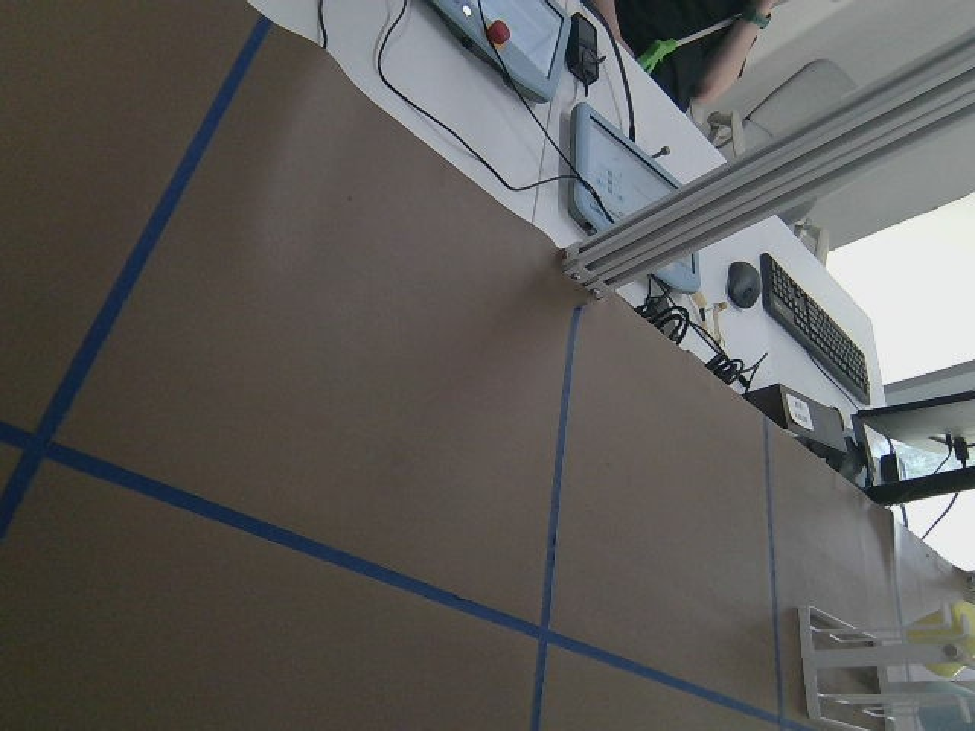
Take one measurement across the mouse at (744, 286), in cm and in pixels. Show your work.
Actual size ≈ 8.8 cm
Opposite edges: (744, 262), (744, 308)
Size in pixels = 308 − 262 = 46 px
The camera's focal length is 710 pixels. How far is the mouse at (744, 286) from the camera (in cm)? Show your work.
Depth = focal length × actual size ÷ size in pixels = 710 × 8.8 ÷ 46 = 135.8 cm
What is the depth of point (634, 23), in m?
1.585
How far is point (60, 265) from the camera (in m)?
0.419
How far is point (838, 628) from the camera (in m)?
0.952
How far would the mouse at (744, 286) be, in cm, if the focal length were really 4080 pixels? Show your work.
Depth = focal length × actual size ÷ size in pixels = 4080 × 8.8 ÷ 46 = 780.5 cm
